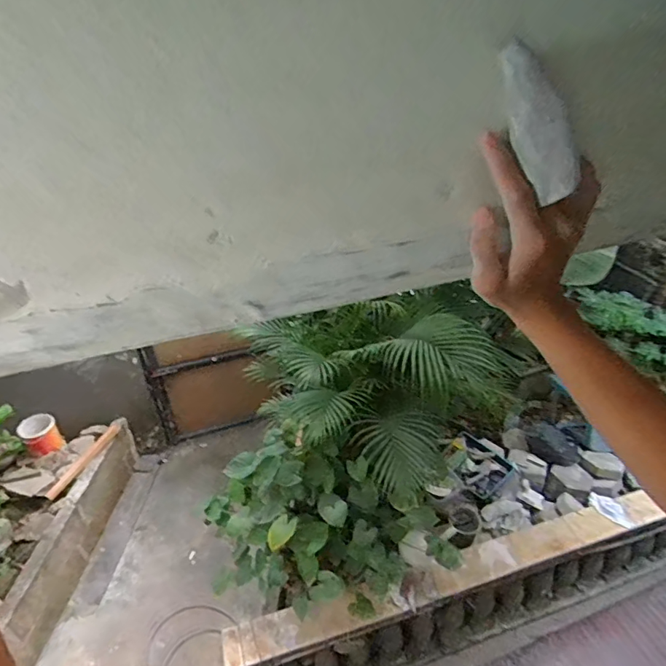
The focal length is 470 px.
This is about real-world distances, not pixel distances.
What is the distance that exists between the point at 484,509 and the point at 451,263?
2.088m

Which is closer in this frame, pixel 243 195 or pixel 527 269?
pixel 243 195

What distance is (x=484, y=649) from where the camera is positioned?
84.10 inches

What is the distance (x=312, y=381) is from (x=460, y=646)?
145.0cm

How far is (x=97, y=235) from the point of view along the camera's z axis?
276 millimetres

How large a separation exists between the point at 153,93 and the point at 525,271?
27.1cm

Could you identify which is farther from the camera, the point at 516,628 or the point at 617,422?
the point at 516,628

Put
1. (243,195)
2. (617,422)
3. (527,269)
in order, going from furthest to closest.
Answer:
(617,422)
(527,269)
(243,195)

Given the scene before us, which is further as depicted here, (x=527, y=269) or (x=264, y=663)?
(x=264, y=663)

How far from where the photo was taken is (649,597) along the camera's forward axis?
2.217 m

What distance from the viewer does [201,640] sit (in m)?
2.149

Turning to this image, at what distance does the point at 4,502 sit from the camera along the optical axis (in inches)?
92.20

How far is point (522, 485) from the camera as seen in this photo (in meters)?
2.298

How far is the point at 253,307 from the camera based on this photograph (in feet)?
1.119

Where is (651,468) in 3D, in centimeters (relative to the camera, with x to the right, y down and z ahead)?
(26.0, 11.0, 38.7)

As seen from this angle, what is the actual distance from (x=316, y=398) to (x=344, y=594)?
71.6 cm

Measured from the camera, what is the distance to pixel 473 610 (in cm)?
224.2

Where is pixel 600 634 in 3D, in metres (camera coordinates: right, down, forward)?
(1.218, 1.375, 2.162)

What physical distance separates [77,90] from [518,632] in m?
2.638

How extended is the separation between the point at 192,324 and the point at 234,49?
0.173m

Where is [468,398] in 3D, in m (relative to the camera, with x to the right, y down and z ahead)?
(0.761, 0.365, 2.655)

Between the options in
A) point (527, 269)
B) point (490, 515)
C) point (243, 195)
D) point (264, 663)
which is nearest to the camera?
point (243, 195)

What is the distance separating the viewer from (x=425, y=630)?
216.7cm
